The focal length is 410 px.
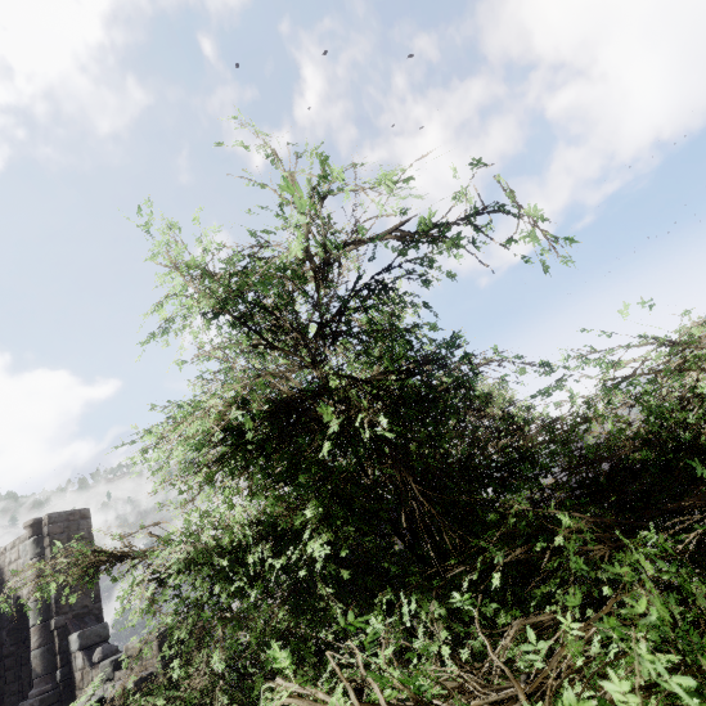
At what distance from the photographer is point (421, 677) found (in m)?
2.82

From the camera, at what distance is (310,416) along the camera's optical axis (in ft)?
10.8

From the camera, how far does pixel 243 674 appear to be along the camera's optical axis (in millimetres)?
5930

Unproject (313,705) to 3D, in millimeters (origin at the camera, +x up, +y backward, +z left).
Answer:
(-1315, -1485, 150)

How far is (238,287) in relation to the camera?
280 centimetres

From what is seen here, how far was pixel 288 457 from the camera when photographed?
129 inches

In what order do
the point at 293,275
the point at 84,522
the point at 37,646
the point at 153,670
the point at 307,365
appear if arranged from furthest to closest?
the point at 84,522, the point at 37,646, the point at 153,670, the point at 307,365, the point at 293,275

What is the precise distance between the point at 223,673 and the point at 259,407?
543cm

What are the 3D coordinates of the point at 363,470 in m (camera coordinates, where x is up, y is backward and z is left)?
(-1.21, -4.22, -0.10)

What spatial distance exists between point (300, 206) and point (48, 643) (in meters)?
15.9

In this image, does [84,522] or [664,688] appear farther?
[84,522]

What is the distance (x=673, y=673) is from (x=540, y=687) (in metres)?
1.11

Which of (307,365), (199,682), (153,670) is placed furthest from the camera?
(153,670)

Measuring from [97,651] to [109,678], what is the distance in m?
1.17

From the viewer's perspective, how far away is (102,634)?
38.5 feet

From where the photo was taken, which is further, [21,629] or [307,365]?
[21,629]

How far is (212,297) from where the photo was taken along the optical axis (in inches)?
104

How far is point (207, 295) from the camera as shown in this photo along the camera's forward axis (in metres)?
2.85

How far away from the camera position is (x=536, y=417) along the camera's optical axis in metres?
8.13

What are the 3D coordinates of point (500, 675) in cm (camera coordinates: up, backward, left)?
(-250, -309, -115)

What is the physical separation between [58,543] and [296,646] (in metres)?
2.74

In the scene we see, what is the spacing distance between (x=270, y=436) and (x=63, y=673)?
1371 cm

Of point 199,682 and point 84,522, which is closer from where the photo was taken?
point 199,682
